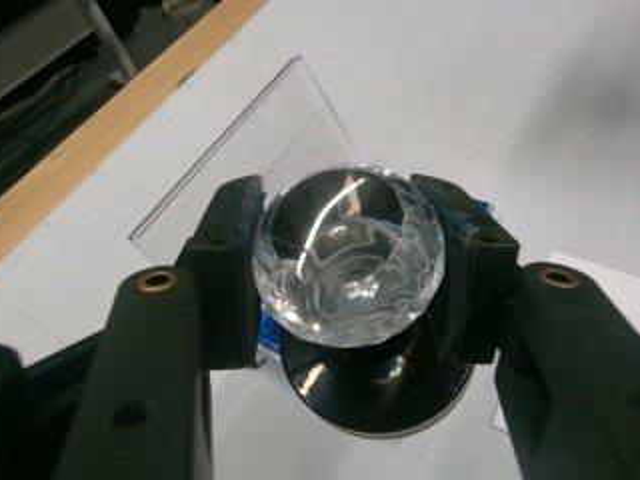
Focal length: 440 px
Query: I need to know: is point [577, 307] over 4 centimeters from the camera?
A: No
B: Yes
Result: B: Yes
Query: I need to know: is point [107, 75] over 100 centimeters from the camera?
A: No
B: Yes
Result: B: Yes
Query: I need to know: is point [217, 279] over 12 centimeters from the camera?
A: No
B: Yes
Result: A: No
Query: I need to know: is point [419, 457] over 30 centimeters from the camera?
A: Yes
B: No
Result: B: No
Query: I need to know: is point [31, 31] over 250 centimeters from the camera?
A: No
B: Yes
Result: A: No
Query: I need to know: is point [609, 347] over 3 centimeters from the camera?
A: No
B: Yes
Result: B: Yes
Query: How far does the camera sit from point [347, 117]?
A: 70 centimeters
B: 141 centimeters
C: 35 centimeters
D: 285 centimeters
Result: C: 35 centimeters
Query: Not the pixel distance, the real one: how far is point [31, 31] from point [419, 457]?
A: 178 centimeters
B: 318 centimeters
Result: A: 178 centimeters
